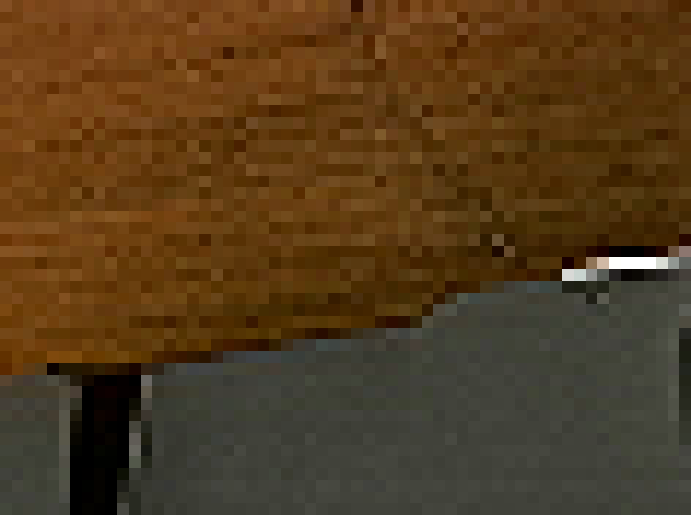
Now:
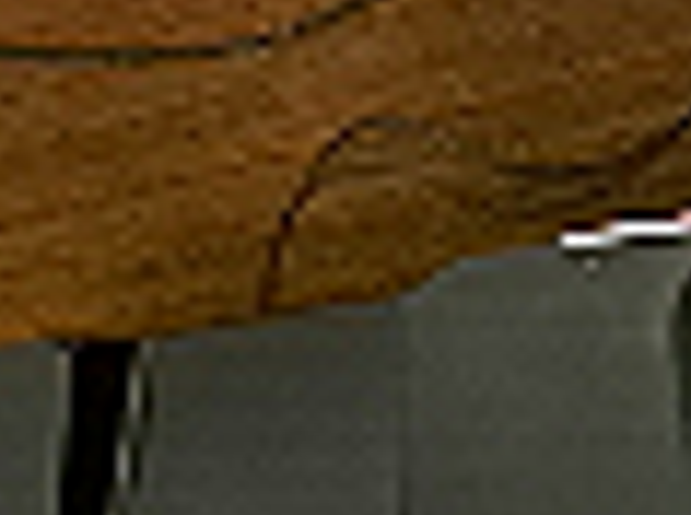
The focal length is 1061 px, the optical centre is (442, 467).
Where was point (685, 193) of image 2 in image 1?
[685, 228]
